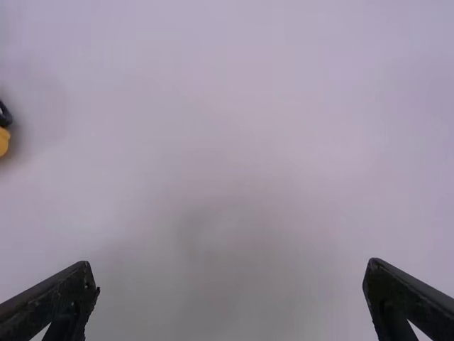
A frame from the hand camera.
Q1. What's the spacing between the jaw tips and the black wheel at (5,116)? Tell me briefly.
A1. Approximately 118 millimeters.

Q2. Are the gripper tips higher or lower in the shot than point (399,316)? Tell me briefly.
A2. The gripper tips are higher in the shot.

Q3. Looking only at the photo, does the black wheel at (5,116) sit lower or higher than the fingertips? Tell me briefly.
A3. The black wheel at (5,116) is higher in the photo.

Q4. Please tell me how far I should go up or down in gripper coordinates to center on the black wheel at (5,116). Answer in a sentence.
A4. Shift 42 millimeters up.

